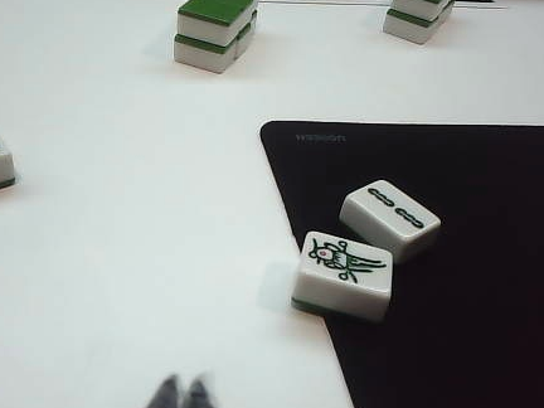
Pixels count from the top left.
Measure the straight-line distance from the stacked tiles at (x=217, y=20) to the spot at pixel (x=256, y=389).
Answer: 29.7 cm
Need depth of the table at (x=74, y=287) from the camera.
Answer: 26.9 cm
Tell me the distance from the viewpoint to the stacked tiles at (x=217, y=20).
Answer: 43.9 cm
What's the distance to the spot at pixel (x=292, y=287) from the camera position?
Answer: 29.2 cm
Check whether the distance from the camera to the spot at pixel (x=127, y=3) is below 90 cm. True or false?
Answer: true
